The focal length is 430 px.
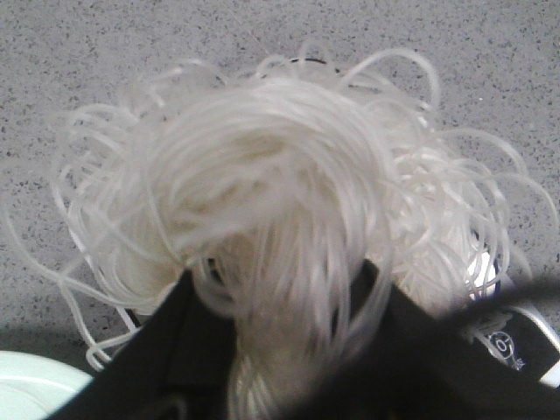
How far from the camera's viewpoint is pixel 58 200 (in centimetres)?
21.7

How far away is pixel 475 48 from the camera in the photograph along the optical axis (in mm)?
264

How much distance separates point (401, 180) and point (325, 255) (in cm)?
5.2

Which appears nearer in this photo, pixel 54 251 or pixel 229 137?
pixel 229 137

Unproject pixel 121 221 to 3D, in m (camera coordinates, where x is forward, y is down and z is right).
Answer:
(0.125, 0.009, -0.046)

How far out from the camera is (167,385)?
6.9 centimetres

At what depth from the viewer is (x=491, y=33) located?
10.57 inches

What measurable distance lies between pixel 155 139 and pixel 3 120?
0.157 metres

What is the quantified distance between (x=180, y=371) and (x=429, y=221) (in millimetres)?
107

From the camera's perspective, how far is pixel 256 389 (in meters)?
0.095

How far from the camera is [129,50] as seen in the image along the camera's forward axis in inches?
9.70

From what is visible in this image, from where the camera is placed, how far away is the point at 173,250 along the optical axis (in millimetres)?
110

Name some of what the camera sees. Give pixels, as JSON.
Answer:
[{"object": "strands", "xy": [280, 210]}]

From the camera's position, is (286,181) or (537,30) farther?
(537,30)

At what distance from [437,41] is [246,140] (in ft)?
0.655

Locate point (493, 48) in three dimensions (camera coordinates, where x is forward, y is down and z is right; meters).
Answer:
(0.265, -0.087, 0.131)

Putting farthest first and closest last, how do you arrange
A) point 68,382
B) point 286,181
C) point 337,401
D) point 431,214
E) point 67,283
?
1. point 67,283
2. point 68,382
3. point 431,214
4. point 286,181
5. point 337,401

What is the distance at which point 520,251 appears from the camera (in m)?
0.228
